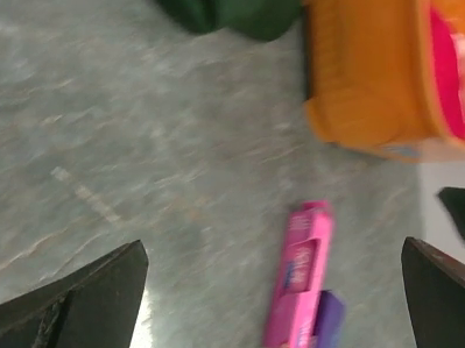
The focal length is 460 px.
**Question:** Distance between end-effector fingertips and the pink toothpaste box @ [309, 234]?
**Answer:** approximately 36.9 centimeters

